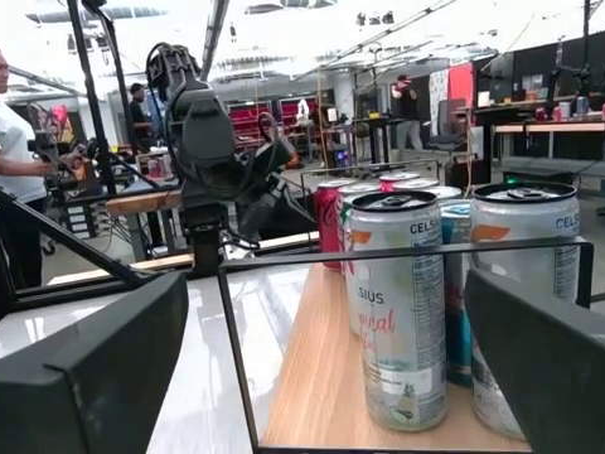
1. The spot at 159,227 vs the spot at 589,35, which is nearer the lens? Tell me briefly.
The spot at 159,227, it seems.
2. the spot at 217,334 further from lens than the spot at 395,86
Write 1 for yes and 0 for no.
0
3. Let me know the depth of the spot at 368,423. Give it in inches. Tell me briefly.
It's roughly 11.7 inches from the lens.
4. How far away from the viewer does the spot at 92,424 sit in inches? Tell me briefly.
That's 2.5 inches.
5. The spot at 124,329: less than 1 inch from camera? Write 1 for yes and 0 for no.
0
6. Between the spot at 395,86 and the spot at 124,329, how far is it in inches? Tell me briefly.
Roughly 188.7 inches.
